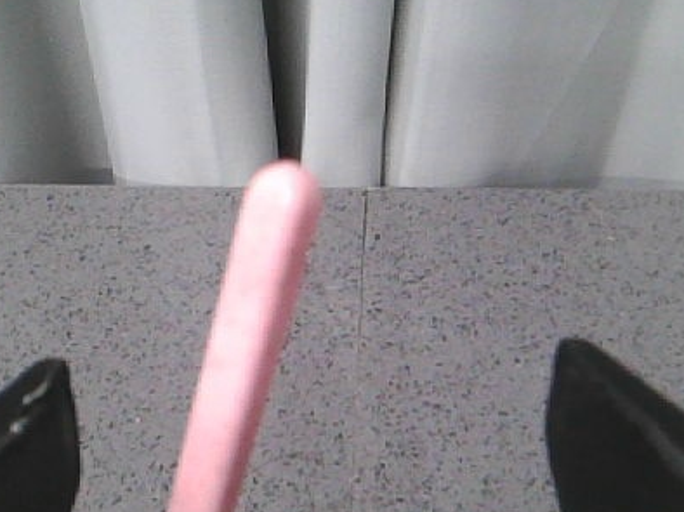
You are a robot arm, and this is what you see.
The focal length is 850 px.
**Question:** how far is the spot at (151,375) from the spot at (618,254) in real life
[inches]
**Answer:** Around 8.2 inches, point to point.

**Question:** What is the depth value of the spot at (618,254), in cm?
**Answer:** The spot at (618,254) sits about 38.7 centimetres away.

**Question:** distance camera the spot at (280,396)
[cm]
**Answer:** I'd estimate 33.5 centimetres.

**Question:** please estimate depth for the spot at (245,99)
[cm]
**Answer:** Roughly 39.6 centimetres from the viewpoint.

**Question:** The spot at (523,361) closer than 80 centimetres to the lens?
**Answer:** yes

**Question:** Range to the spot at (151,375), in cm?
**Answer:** Roughly 34.3 centimetres from the viewpoint.

